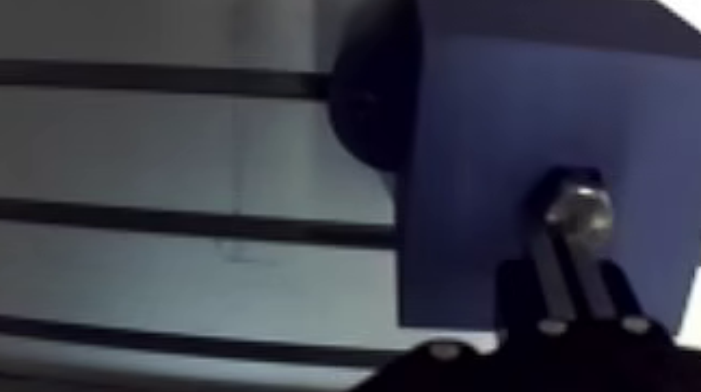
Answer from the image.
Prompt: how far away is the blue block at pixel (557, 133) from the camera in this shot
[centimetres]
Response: about 18.0 centimetres

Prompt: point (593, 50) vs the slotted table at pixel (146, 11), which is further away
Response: the slotted table at pixel (146, 11)

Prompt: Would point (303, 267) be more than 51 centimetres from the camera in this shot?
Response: no

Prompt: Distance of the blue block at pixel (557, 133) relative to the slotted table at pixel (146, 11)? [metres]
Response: about 0.132 metres

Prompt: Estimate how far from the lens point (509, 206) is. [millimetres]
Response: about 188 millimetres

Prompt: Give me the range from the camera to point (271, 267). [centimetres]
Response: about 28.0 centimetres

